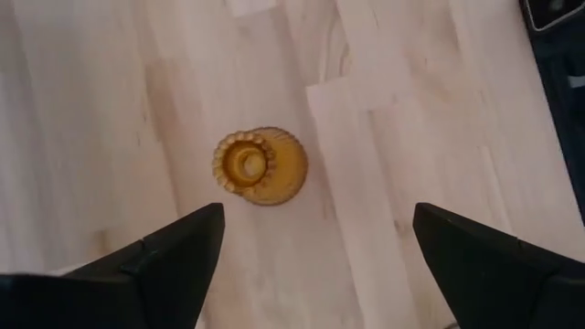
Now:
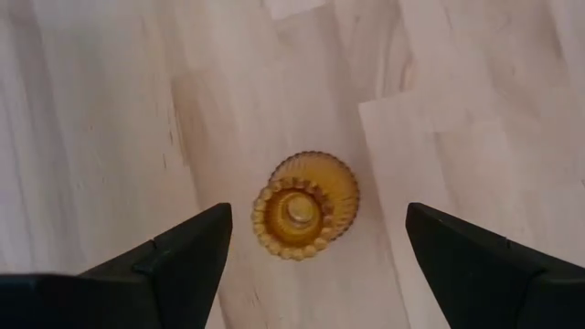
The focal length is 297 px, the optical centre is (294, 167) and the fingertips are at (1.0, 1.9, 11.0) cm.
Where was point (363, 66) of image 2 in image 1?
[309, 56]
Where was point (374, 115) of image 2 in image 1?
[318, 96]
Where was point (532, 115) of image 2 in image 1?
[441, 97]
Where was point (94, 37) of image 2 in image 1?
[73, 30]
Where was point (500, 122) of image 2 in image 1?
[418, 102]
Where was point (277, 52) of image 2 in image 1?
[237, 44]
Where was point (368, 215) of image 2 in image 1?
[315, 178]
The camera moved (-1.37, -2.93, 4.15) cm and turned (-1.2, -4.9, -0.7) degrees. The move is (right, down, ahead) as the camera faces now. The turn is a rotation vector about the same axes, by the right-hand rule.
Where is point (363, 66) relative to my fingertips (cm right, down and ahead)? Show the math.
In image 1: (309, 56)
Lens distortion: small
With the camera's turn undone = (309, 56) rotated by (1.2, 4.9, 0.7) degrees = (336, 48)
Shift in x = 336 - 363 = -27 px
Pixels from centre = 336 - 294 = 42 px
Depth = (focal length * move right - pixels from centre * move ahead) / shift = (297 * (-1.37) - 42 * 4.15) / (-27) = (-406.89 - 174.3) / (-27) = -581.19 / (-27) = 21.5 cm
Right of the camera = (x - centre x) * depth / focal length = (363 - 294) * 21.5 / 297 = 5.0 cm
Down from the camera = (y - centre y) * depth / focal length = (66 - 167) * 21.5 / 297 = -7.3 cm
Offset = (right, down, depth) - fingertips = (5.0, -7.3, 21.5) - (1.0, 1.9, 11.0) = (4.0, -9.2, 10.5) cm
Between the fingers? no
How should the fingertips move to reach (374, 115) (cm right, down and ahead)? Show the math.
In image 1: (318, 96)
Lens distortion: small
With the camera's turn undone = (318, 96) rotated by (1.2, 4.9, 0.7) degrees = (345, 89)
Shift in x = 345 - 374 = -29 px
Pixels from centre = 345 - 294 = 51 px
Depth = (focal length * move right - pixels from centre * move ahead) / shift = (297 * (-1.37) - 51 * 4.15) / (-29) = (-406.89 - 211.65) / (-29) = -618.54 / (-29) = 21.3 cm
Right of the camera = (x - centre x) * depth / focal length = (374 - 294) * 21.3 / 297 = 5.7 cm
Down from the camera = (y - centre y) * depth / focal length = (115 - 167) * 21.3 / 297 = -3.7 cm
Offset = (right, down, depth) - fingertips = (5.7, -3.7, 21.3) - (1.0, 1.9, 11.0) = (4.7, -5.6, 10.3) cm
Between the fingers? no
